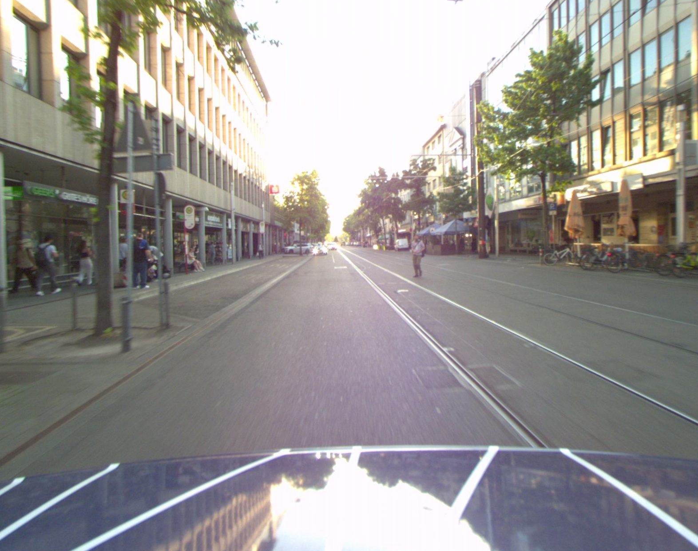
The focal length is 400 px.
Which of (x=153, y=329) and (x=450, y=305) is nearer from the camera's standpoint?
(x=153, y=329)

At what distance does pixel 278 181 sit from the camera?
56.2 m

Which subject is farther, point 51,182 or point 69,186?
point 69,186

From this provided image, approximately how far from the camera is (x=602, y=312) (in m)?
8.82

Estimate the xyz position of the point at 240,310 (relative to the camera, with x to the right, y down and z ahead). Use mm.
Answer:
(-2777, 870, 10447)

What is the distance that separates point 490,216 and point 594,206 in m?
9.25

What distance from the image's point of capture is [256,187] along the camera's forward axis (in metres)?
41.0

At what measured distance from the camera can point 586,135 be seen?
23480mm

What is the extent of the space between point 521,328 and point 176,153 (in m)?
18.0

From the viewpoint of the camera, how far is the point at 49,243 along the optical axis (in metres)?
12.3

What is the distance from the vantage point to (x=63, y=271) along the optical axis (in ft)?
56.2

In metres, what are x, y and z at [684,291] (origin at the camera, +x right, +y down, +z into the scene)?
(9.04, 0.41, 10.78)

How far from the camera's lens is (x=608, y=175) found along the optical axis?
70.6 ft

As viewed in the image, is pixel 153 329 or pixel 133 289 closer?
pixel 153 329

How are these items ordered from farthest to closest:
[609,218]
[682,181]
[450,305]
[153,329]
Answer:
[609,218], [682,181], [450,305], [153,329]

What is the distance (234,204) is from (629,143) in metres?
24.7

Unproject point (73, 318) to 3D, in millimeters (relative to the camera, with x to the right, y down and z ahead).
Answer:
(-5953, 900, 8933)

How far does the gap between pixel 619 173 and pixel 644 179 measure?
18.6ft

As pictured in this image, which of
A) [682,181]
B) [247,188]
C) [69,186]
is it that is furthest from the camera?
[247,188]

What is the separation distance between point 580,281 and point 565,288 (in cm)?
181

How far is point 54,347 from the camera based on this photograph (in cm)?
707

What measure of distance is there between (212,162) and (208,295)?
15356 mm

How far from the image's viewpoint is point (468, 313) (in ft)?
29.8
